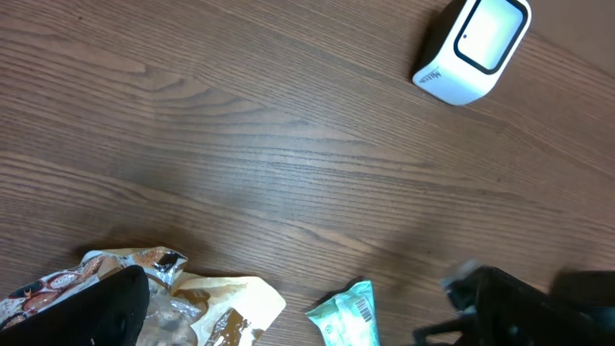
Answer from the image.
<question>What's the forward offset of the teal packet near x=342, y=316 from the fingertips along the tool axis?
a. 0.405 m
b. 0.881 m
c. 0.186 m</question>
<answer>c</answer>
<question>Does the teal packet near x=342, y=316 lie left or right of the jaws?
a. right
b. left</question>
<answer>a</answer>
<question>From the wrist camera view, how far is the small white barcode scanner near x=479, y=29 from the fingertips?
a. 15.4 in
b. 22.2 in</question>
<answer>a</answer>
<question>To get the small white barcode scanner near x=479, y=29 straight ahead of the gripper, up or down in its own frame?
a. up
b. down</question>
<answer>a</answer>
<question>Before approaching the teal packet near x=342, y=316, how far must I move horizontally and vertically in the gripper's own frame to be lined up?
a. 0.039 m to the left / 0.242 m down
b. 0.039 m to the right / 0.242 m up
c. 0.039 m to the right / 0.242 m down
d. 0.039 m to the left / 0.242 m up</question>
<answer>c</answer>
